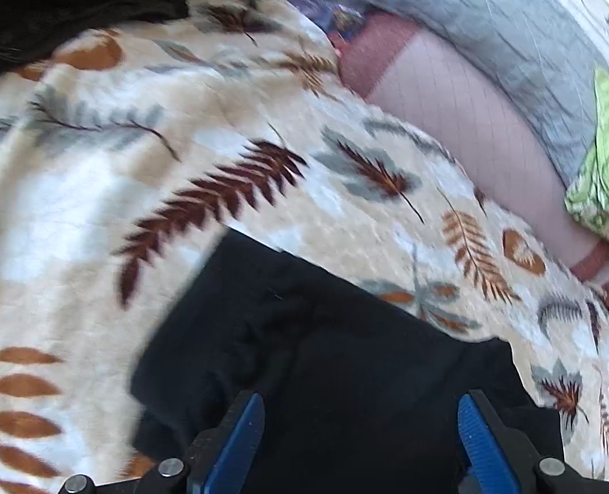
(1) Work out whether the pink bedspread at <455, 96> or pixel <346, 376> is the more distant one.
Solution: It's the pink bedspread at <455, 96>.
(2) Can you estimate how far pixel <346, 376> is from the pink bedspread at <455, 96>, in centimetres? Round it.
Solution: Around 58 cm.
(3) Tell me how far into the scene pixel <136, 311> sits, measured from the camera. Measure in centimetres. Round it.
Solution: 18 cm from the camera.
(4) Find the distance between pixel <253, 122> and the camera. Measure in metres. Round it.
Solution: Roughly 0.35 m from the viewpoint.
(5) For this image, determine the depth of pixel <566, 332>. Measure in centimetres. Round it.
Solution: Roughly 45 cm from the viewpoint.
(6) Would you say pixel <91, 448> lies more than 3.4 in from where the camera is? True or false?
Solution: True.
